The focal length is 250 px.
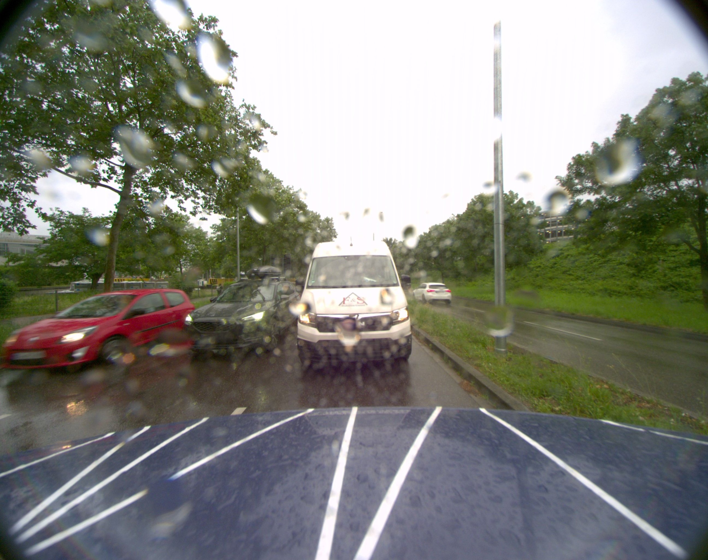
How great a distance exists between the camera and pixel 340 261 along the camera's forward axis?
530 centimetres

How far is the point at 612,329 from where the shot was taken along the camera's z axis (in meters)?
9.15

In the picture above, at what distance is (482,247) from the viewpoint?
2221 centimetres

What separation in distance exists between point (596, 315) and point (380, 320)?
11.7 meters

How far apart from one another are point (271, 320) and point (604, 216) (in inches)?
540

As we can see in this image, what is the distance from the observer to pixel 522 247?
70.8 feet

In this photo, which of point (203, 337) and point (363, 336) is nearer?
point (363, 336)

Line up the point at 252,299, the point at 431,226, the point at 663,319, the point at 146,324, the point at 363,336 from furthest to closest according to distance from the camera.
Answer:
the point at 431,226
the point at 663,319
the point at 252,299
the point at 146,324
the point at 363,336

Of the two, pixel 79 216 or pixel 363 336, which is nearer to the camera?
pixel 363 336

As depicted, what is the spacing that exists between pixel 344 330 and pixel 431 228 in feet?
130

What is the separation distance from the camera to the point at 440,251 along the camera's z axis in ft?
120

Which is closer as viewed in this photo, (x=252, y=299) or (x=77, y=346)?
(x=77, y=346)

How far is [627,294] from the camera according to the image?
14.9 m

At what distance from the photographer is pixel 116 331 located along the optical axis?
16.9 feet

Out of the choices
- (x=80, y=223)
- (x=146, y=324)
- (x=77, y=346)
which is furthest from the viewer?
(x=80, y=223)

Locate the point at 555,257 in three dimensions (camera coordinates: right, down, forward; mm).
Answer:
(22741, -2870, 28240)

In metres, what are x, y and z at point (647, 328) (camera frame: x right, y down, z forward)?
(9.90, 1.53, 8.43)

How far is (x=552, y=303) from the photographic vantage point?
14333 mm

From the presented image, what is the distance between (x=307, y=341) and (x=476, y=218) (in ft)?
77.7

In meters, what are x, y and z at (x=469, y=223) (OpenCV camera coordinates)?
(11.56, -5.96, 25.21)

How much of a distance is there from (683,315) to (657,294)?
609cm

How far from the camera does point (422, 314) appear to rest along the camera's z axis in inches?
343

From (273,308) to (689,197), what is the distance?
14.8 m
